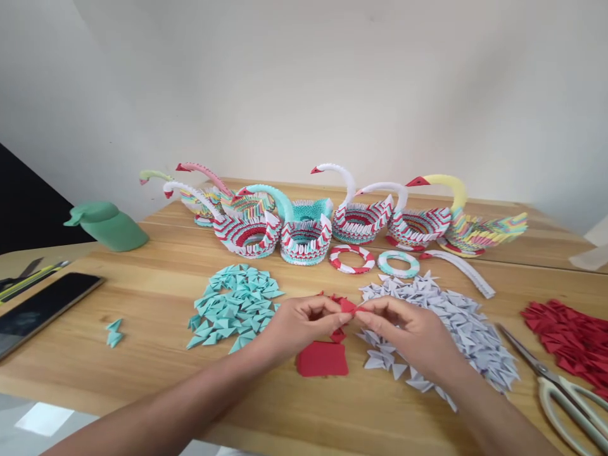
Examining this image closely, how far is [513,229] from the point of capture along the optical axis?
41.1 centimetres

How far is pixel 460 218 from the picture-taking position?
1.350ft

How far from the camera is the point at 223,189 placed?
48.1cm

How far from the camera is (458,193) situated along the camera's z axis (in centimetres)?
40.1

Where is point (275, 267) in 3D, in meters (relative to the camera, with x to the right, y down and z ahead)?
(-0.060, 0.109, 0.415)

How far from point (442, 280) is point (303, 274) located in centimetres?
28.8

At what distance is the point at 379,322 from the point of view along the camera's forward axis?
223 mm

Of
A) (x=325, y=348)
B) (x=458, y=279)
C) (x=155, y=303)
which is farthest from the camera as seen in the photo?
(x=458, y=279)

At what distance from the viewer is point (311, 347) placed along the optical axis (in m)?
0.286

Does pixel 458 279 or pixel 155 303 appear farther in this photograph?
pixel 458 279

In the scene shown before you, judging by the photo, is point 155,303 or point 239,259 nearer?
point 155,303

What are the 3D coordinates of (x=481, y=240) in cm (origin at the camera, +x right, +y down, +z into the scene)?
(37.4, 3.5, 41.4)

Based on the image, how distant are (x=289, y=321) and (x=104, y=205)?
0.462 metres

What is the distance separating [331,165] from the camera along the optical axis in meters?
0.366

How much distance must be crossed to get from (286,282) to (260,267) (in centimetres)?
7.3

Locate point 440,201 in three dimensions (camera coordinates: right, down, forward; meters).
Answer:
(0.419, -0.110, 0.601)

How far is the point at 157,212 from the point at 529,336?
0.881m

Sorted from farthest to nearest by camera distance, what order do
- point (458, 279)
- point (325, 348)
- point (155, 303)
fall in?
point (458, 279) > point (155, 303) > point (325, 348)

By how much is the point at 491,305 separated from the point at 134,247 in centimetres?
74.7

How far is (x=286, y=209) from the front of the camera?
36.1 centimetres

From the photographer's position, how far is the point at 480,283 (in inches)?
14.93

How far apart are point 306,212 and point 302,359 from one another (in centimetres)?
38.6
